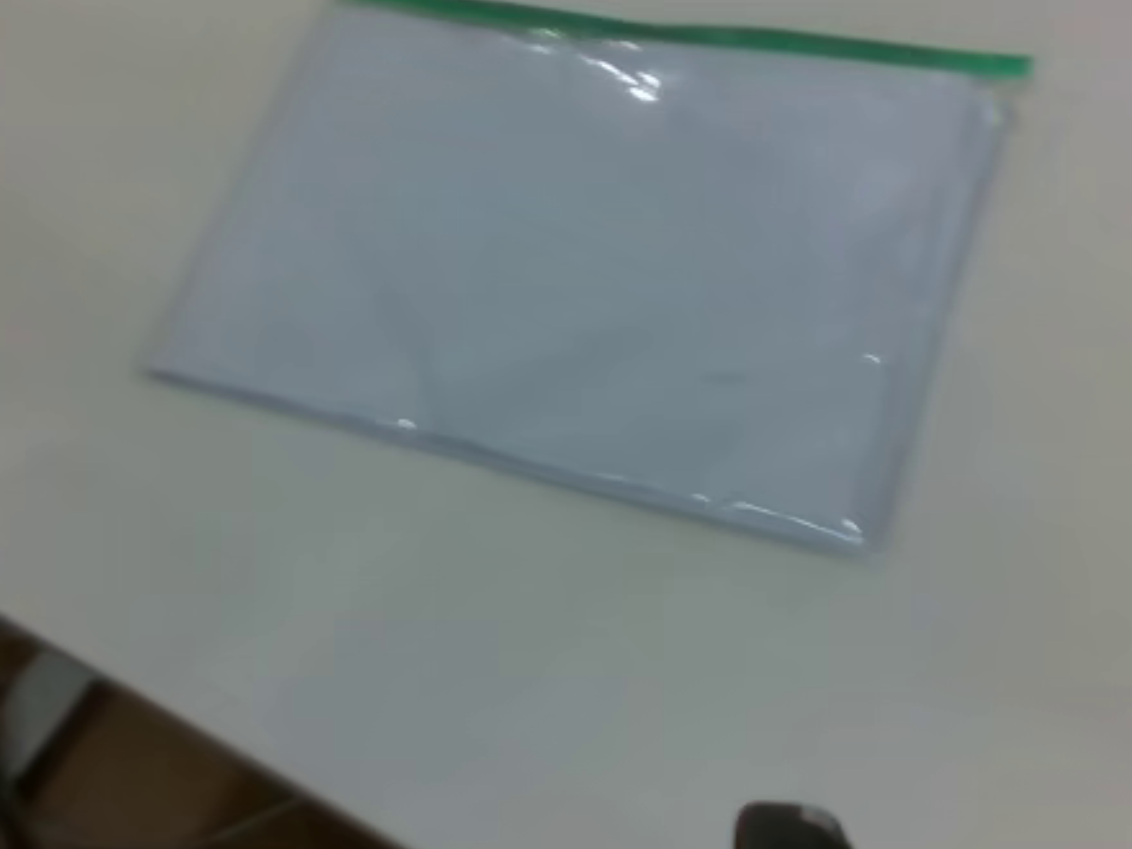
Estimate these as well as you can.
Am I right that the bag is wider than 20 cm?
A. Yes
B. No
-> A. Yes
Quick one: depth of the bag?
A. 65.2 cm
B. 22.2 cm
C. 38.1 cm
D. 13.0 cm
-> A. 65.2 cm
